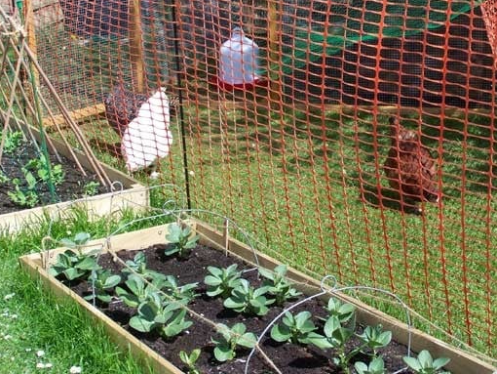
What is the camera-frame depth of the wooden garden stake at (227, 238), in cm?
435.2
